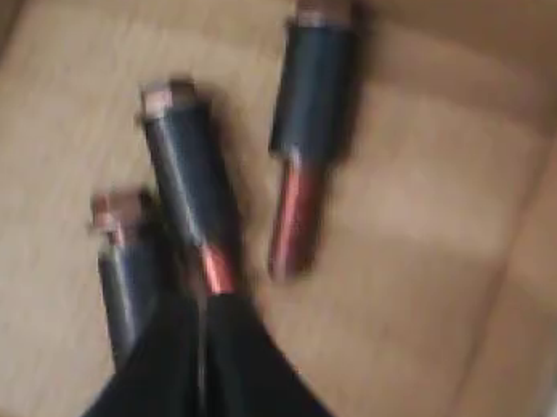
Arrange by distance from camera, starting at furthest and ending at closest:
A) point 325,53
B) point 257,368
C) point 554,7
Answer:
1. point 325,53
2. point 554,7
3. point 257,368

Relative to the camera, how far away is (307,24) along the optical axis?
19.9 centimetres

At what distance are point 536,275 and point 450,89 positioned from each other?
0.05 m

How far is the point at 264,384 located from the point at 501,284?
0.12 metres

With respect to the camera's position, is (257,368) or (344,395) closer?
(257,368)

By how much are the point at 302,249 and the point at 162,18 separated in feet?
0.25

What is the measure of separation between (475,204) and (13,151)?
0.12 metres

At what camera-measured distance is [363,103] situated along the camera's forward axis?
0.674 ft

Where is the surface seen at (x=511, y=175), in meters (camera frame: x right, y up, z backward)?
(0.056, 0.008, -0.199)

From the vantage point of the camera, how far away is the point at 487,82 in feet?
0.66

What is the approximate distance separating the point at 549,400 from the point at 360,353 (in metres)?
0.05

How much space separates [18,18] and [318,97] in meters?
0.09

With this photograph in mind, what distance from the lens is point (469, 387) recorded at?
7.56 inches

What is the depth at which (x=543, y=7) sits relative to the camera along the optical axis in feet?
0.56

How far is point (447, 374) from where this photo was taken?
7.75 inches

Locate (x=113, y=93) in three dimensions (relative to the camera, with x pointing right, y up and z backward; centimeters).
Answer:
(-4.6, 3.2, -21.4)

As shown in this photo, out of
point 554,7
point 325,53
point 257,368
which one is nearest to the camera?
point 257,368

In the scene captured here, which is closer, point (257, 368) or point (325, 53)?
point (257, 368)

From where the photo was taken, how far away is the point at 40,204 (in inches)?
8.42

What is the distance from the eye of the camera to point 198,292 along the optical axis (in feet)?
0.67

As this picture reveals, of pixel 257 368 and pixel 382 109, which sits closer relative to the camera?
pixel 257 368

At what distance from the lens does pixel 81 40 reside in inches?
8.55

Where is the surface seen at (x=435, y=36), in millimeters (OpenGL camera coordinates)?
(40, 44, -202)
